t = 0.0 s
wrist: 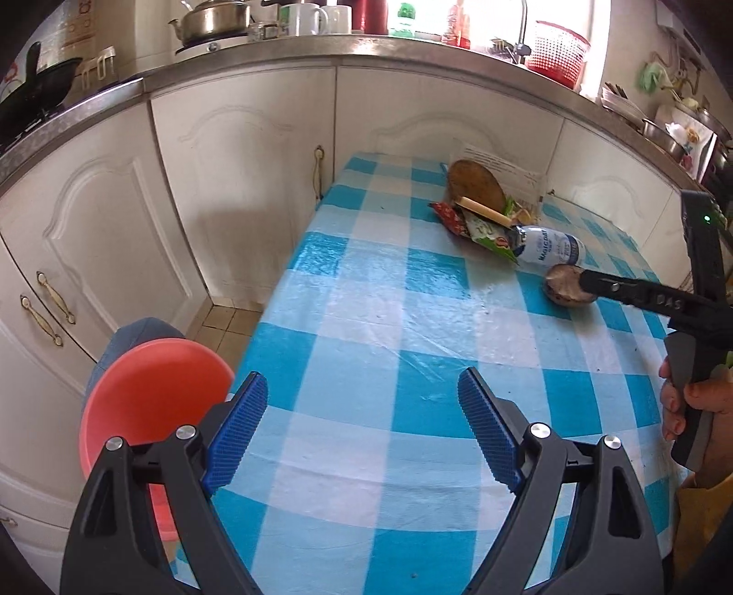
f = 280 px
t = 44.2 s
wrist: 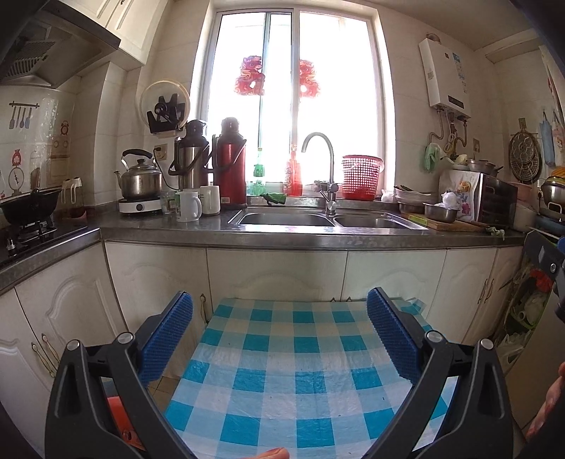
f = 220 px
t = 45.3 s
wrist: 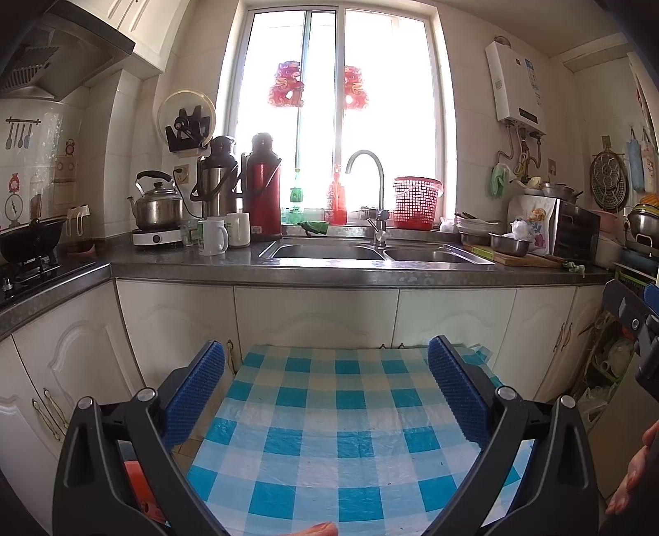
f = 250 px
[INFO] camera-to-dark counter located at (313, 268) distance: 553 mm.
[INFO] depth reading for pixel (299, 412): 397 mm.
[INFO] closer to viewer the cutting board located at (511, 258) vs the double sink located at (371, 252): The cutting board.
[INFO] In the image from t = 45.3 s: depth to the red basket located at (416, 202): 982 mm.
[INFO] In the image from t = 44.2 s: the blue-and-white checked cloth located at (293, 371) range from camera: 355 mm.
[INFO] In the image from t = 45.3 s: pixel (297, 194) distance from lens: 1060 mm.
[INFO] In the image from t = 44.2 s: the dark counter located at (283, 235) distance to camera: 559 mm.
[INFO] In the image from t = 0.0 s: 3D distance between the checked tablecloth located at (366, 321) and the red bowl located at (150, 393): 306 mm.
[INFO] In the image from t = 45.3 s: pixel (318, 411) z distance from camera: 400 mm.
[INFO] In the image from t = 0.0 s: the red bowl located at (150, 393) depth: 272 mm.
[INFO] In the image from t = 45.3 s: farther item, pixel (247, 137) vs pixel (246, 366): Pixel (247, 137).
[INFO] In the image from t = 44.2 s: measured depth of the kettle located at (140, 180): 756 mm.
